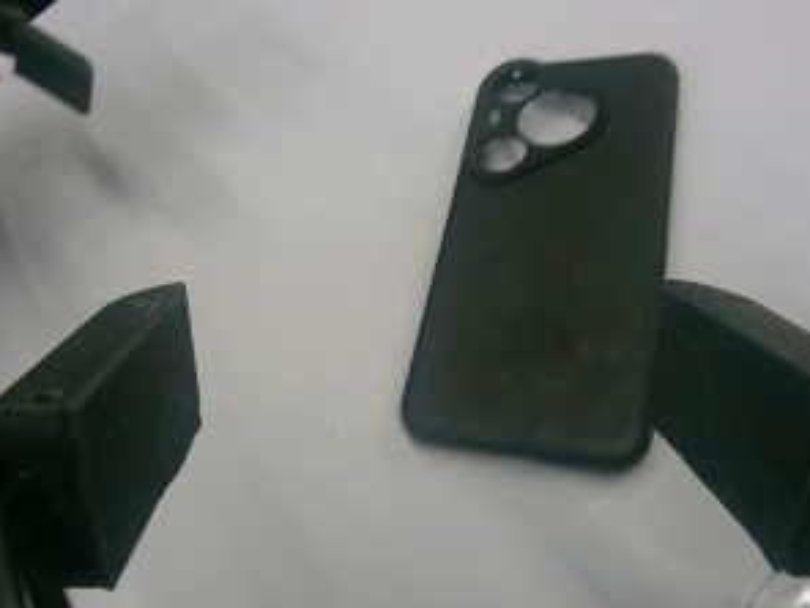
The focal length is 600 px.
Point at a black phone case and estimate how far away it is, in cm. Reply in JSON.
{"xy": [540, 321], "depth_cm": 19.5}
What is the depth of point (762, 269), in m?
0.187
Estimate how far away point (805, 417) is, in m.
0.070
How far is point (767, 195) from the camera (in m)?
0.197
